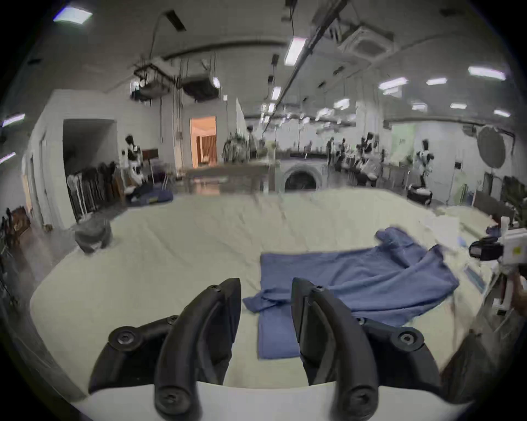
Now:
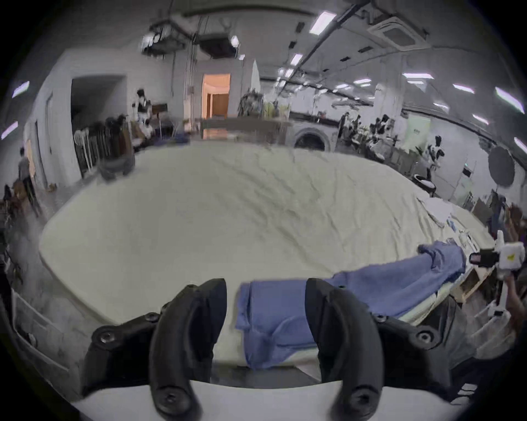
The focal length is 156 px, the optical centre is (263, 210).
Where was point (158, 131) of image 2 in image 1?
[150, 178]
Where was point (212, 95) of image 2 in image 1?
[201, 137]
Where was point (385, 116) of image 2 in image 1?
[370, 134]
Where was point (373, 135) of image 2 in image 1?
[361, 155]
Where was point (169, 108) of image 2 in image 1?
[160, 154]
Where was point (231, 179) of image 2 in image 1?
[212, 257]
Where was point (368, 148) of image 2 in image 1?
[358, 171]
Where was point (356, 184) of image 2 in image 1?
[357, 232]
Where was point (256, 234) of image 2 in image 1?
[241, 341]
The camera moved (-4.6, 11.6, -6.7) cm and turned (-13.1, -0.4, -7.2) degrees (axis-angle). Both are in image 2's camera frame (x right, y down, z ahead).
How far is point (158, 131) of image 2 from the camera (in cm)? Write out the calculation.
In image 1: (150, 178)
Lens distortion: too large to triangulate
Estimated depth ~ 393.7 cm
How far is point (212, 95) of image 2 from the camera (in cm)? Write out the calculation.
In image 1: (201, 137)
Lens distortion: too large to triangulate
Estimated depth ~ 486.4 cm
